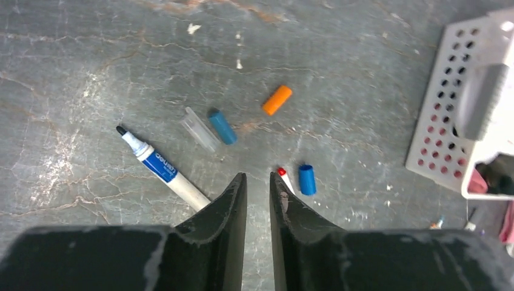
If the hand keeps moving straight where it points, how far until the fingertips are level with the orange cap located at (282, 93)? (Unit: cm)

Still 11.4cm.

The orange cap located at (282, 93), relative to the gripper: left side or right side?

Looks like right.

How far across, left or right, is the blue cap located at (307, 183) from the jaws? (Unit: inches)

Around 2.1in to the right.

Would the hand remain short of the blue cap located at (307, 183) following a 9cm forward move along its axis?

No

